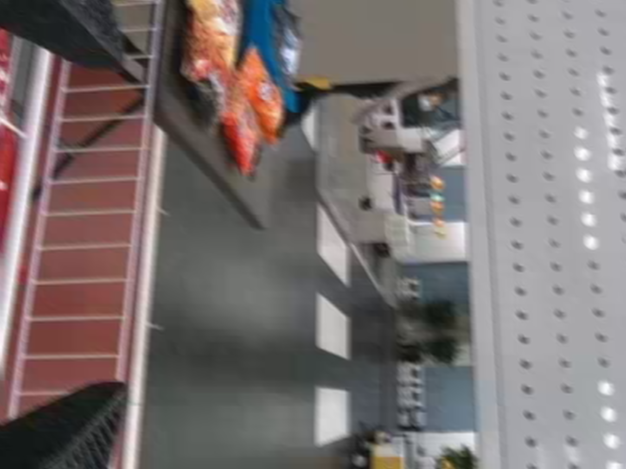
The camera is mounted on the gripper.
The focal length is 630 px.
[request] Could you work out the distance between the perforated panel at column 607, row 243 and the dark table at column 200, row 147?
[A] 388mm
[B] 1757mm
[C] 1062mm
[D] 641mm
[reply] C
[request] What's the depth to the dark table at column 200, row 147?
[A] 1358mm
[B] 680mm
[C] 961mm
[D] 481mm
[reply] A
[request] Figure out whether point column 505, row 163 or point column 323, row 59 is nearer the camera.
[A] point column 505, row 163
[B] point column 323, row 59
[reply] A
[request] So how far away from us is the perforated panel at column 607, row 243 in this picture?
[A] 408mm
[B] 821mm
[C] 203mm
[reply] A
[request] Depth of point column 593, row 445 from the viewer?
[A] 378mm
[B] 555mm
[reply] A
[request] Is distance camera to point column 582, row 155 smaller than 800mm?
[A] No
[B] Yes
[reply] B
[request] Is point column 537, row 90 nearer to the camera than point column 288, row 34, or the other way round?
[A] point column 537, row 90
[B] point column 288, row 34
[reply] A
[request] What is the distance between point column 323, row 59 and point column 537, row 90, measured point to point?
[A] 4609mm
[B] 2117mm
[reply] B
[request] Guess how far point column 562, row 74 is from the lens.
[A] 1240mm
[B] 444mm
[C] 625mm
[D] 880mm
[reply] B
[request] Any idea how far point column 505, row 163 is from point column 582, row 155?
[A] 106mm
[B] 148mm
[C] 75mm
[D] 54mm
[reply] D
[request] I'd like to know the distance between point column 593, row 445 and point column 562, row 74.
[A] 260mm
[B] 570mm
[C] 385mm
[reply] A
